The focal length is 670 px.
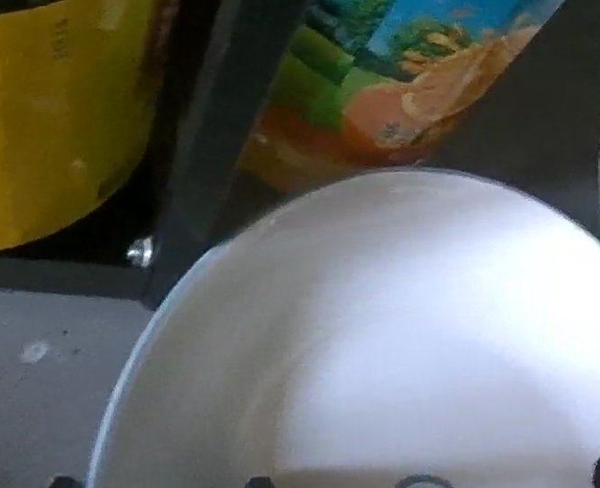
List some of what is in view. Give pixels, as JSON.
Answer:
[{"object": "black shelf rack", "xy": [193, 53]}]

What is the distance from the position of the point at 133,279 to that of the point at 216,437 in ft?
0.15

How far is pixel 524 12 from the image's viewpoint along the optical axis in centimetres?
13.8

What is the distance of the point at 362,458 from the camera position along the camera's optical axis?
0.17 meters

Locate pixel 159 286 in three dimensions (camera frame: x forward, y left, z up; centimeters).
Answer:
(16.7, 3.6, -1.1)

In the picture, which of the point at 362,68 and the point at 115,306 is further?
the point at 115,306

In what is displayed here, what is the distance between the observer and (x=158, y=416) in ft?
0.45

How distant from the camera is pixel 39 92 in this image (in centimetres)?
10.9

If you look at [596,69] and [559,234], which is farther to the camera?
[596,69]

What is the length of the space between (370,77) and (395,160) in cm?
3.7

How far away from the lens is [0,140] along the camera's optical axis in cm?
11.4

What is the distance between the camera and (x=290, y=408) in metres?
0.17

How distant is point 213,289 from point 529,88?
207 millimetres

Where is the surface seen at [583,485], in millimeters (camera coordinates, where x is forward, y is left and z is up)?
(187, -93, -71)

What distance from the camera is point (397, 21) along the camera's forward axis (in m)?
0.14

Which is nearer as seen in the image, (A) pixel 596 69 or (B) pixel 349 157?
(B) pixel 349 157

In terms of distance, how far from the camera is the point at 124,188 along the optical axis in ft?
0.56

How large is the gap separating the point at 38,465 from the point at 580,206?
0.759 feet
